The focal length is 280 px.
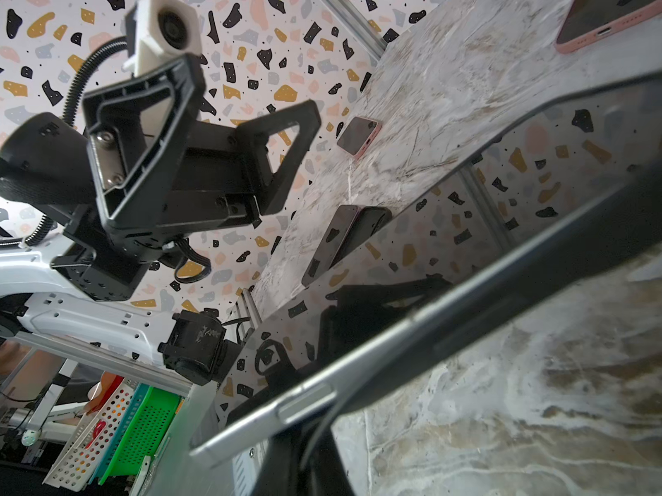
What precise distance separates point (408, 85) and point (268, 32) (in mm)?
407

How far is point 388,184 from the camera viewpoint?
41.9 cm

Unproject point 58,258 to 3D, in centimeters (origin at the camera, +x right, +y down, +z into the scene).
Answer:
(-26.3, 1.0, 24.1)

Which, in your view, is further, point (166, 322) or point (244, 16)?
point (244, 16)

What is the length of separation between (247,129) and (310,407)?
0.581ft

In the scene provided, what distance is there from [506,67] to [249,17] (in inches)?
24.18

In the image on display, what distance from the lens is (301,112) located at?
16.0 cm

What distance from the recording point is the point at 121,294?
0.812 ft

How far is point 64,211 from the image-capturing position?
0.627 feet

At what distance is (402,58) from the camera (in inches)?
24.18

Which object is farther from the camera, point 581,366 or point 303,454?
point 581,366

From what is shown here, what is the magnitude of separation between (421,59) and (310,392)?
61.3 cm

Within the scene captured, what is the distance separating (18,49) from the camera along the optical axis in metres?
0.51

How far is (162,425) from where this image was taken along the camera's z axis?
70.1 cm

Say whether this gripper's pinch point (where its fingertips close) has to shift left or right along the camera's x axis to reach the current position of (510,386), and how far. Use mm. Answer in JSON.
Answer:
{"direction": "right", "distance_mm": 124}

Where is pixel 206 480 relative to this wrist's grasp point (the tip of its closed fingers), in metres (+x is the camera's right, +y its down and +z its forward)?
(-0.189, 0.297, 0.333)

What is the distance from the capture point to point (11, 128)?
1.702ft

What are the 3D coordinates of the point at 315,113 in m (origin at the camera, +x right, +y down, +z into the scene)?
(-0.010, -0.071, 0.156)

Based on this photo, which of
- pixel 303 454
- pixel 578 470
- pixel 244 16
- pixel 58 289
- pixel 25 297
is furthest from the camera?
pixel 244 16

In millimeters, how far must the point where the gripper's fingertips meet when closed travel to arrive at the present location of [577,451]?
156

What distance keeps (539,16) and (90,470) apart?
1159 millimetres

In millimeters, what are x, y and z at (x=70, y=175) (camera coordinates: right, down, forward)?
(-188, -49, 180)

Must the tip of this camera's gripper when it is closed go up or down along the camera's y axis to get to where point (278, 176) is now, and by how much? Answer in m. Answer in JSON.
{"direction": "up", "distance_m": 0.094}

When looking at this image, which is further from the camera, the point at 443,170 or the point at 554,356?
the point at 443,170

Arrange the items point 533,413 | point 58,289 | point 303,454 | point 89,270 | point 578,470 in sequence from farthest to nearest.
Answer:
point 58,289 → point 89,270 → point 533,413 → point 578,470 → point 303,454

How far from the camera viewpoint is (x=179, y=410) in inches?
27.70

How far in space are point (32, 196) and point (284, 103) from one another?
64.5cm
